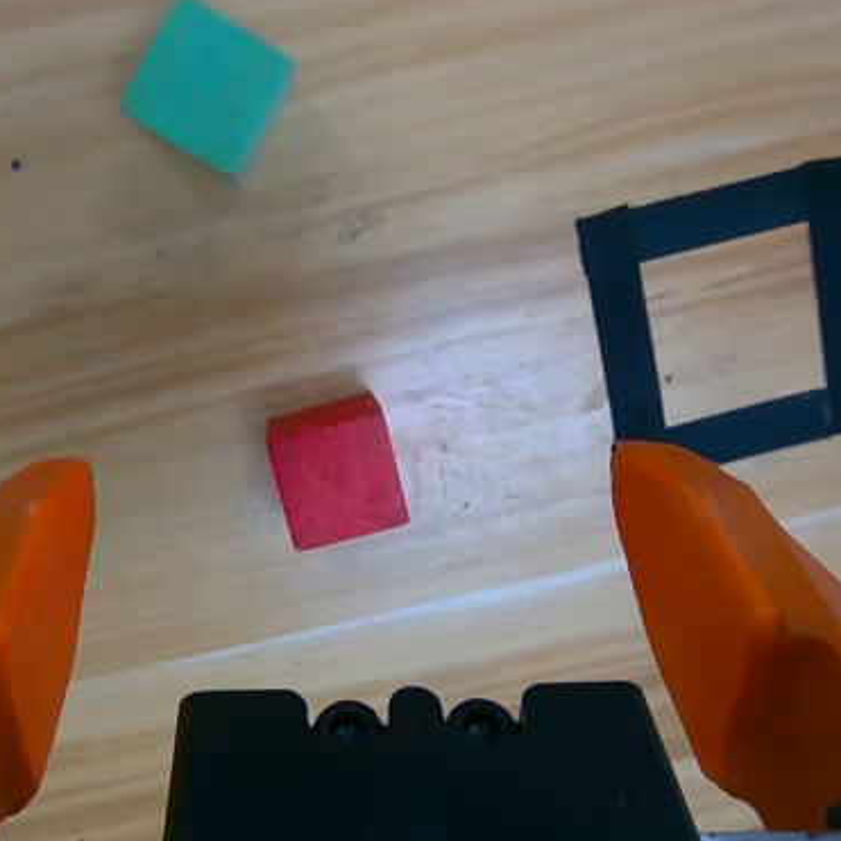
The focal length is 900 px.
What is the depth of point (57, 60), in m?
0.308
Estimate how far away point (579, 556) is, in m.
0.346
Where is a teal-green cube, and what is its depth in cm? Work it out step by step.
Pixel: (207, 87)
Edge pixels: (147, 50), (273, 122)
Span in the image = √((273 - 147)² + (122 - 50)²) = 145 px
Physical span ≈ 4.3 cm
Distance = focal length · physical span / span in the image = 900 · 4.3 / 145 = 26.7 cm
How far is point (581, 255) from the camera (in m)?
0.323
